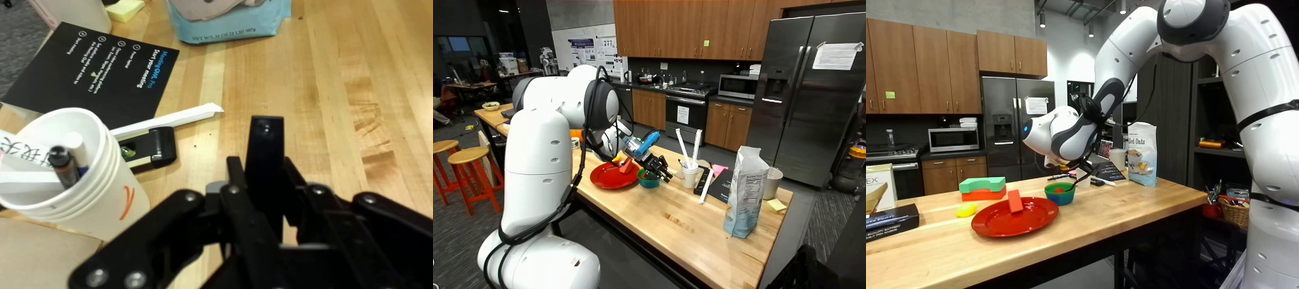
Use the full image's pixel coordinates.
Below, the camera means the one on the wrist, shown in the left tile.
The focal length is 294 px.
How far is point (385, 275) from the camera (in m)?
0.07
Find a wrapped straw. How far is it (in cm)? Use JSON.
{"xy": [175, 118], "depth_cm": 32.6}
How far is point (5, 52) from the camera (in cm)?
295.5
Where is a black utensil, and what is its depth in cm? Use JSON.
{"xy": [266, 137], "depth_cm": 15.2}
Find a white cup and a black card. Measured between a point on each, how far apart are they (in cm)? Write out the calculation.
White cup: at (122, 200), depth ≈ 22.7 cm
Black card: at (110, 80), depth ≈ 37.9 cm
Offset in the image plane ≈ 13.9 cm
Depth offset = 37.9 − 22.7 = 15.2 cm
Distance = √(offset in the image plane² + depth offset²) = √(13.9² + 15.2²) = 20.6 cm
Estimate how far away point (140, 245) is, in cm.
9.0
